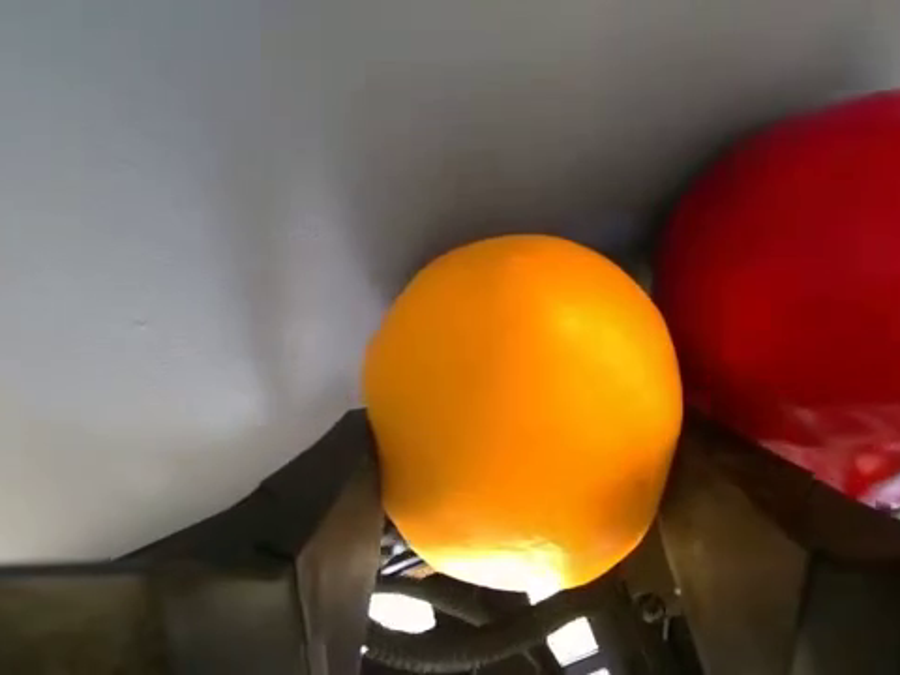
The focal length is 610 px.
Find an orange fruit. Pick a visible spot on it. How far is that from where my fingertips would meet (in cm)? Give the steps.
Where the fingertips would meet: pixel (499, 439), depth: about 10.9 cm
Orange fruit: pixel (522, 383), depth: about 8.2 cm
Ahead = object depth - fingertip depth = 8.2 - 10.9 = -2.7 cm
Right of the fingertips: about 0.0 cm
Down from the fingertips: about -1.2 cm
Straight-line distance = sqrt(ahead^2 + right^2 + down^2) = sqrt((-2.7)^2 + 0.0^2 + (-1.2)^2) = 3.0 cm
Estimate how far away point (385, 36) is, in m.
0.073
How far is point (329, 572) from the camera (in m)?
0.070
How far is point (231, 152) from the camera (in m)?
0.080
